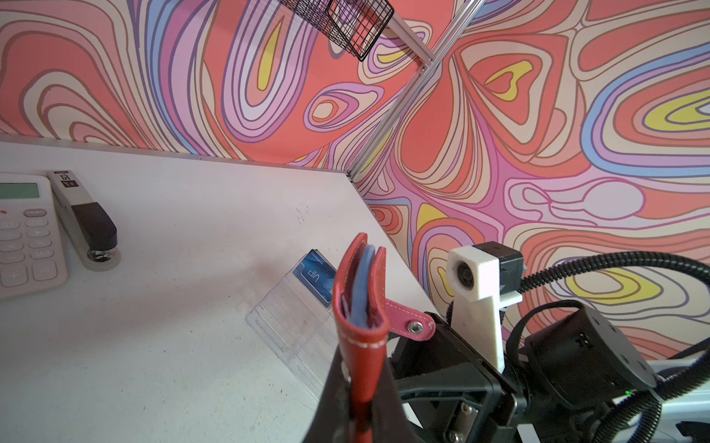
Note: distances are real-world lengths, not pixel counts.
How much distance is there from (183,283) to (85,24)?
1.253ft

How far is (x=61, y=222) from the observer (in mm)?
335

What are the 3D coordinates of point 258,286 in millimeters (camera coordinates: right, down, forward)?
(-180, 119, 458)

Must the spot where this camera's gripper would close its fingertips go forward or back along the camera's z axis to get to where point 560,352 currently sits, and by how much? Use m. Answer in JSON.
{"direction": "forward", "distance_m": 0.104}

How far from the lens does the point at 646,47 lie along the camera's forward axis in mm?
499

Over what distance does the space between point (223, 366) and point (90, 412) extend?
129 millimetres

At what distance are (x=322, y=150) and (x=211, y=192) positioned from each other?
0.396 m

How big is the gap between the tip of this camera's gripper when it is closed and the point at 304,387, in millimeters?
374

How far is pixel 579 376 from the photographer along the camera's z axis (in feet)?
0.616

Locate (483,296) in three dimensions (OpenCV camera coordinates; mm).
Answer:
(92, 54, 179)

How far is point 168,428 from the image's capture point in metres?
0.286

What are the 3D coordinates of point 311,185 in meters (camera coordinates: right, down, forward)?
(-0.137, -0.092, 0.769)

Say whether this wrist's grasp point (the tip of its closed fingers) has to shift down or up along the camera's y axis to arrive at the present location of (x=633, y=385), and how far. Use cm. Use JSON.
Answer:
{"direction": "down", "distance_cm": 5.5}

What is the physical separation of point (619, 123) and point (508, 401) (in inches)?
25.85

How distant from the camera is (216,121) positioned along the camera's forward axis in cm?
57.1

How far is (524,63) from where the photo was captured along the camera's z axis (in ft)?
2.074

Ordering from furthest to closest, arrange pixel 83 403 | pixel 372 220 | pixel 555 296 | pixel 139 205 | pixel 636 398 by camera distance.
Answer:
pixel 372 220 → pixel 555 296 → pixel 139 205 → pixel 83 403 → pixel 636 398

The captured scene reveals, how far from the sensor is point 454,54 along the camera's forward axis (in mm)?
744

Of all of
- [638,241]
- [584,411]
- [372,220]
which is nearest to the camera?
[584,411]

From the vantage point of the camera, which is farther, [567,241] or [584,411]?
[567,241]

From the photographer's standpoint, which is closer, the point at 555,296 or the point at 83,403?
the point at 83,403

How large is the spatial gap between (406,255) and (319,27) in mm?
663

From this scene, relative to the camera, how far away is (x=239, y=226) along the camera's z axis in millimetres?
517

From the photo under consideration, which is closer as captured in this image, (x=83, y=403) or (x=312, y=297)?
(x=83, y=403)

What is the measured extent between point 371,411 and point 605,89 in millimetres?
779

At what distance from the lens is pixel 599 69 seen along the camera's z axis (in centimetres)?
54.4

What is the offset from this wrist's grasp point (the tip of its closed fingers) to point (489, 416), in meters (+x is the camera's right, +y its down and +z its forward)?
(0.090, 0.076, 0.072)
